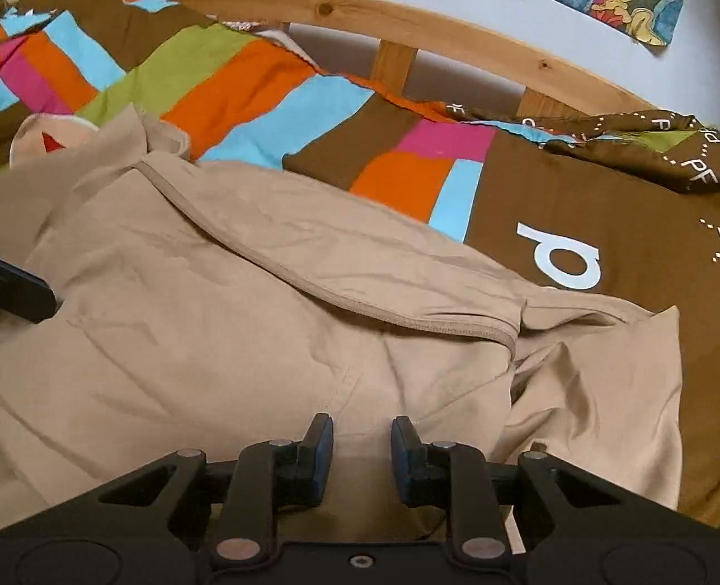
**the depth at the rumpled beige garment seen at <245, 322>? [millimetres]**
166 mm

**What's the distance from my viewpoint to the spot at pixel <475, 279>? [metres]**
0.197 m

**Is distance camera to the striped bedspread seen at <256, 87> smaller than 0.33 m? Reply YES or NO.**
NO

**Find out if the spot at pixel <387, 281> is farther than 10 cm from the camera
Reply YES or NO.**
YES

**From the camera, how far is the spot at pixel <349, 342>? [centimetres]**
16.4 cm

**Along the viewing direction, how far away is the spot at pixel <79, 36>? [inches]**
13.4 in

